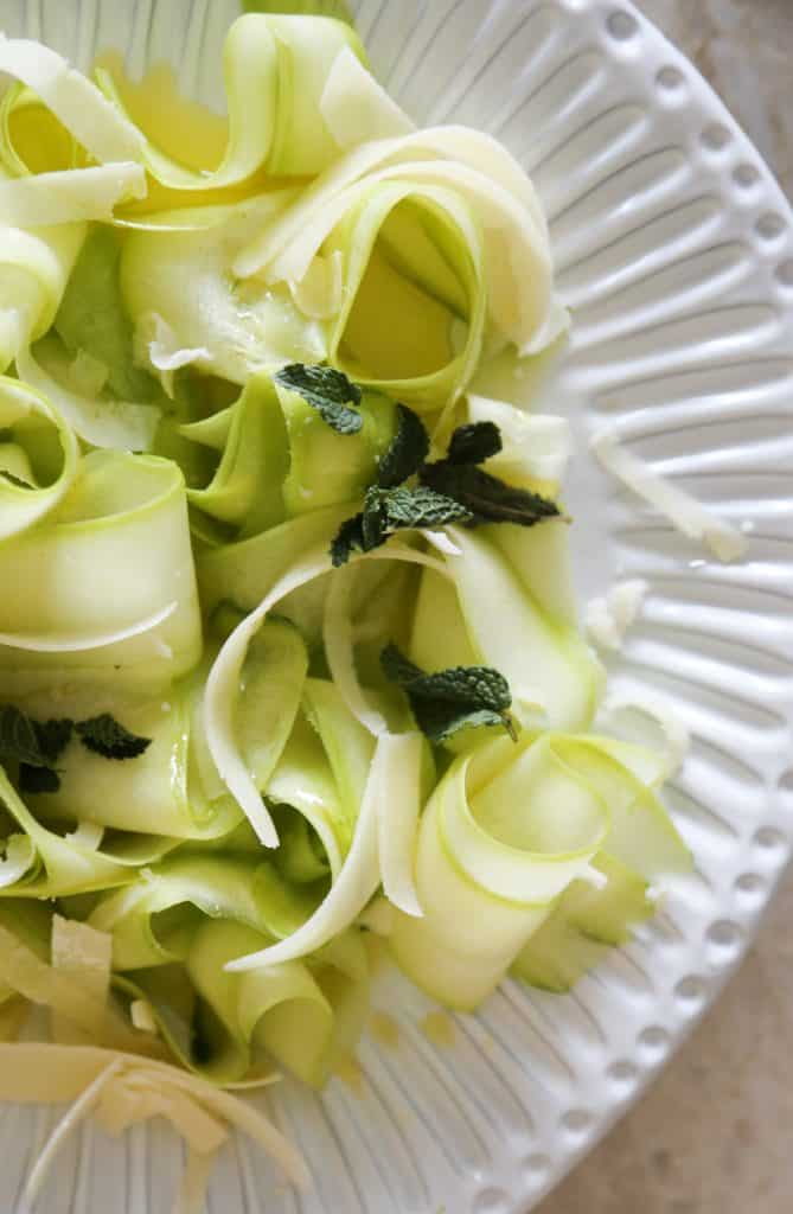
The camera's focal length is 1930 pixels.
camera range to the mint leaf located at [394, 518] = 338 millimeters
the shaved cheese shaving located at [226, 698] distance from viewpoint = 346 millimeters
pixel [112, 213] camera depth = 345 millimeters
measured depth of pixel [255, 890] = 350 millimeters
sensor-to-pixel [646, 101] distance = 352 millimeters
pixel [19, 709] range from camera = 346 millimeters
